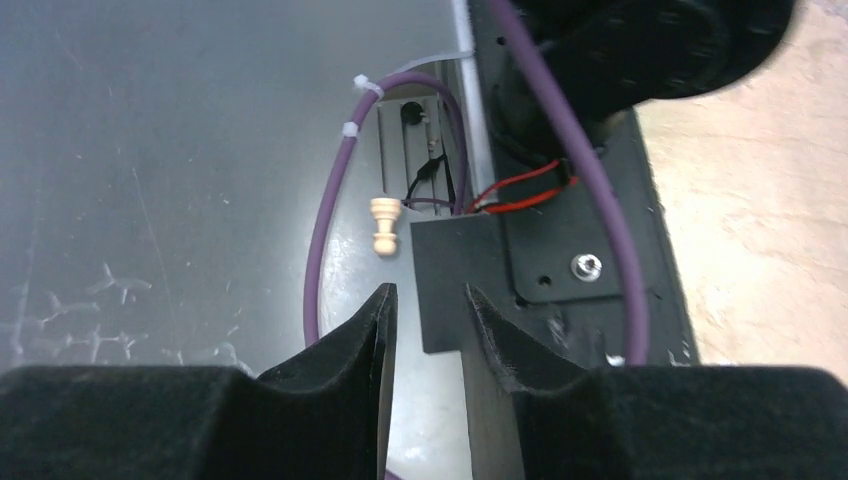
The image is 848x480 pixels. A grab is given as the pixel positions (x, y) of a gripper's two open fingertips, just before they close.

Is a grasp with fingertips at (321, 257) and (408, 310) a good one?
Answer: No

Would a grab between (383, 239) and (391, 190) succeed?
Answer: No

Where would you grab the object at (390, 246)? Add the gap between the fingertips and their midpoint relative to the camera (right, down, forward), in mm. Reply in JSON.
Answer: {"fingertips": [[352, 230], [420, 233]], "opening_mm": 35, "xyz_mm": [-23, -8, 223]}

